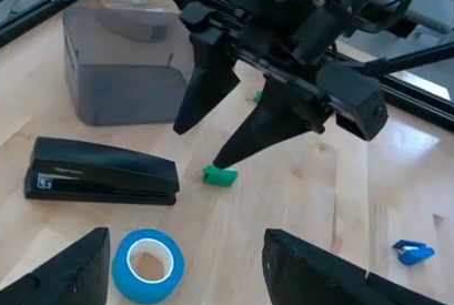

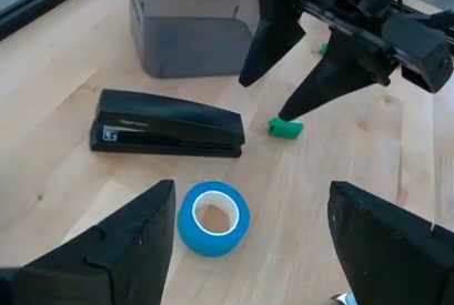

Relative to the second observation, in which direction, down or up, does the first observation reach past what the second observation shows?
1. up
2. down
1.
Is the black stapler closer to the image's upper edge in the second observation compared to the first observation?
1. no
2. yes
2.
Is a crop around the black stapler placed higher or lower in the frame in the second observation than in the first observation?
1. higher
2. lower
1.
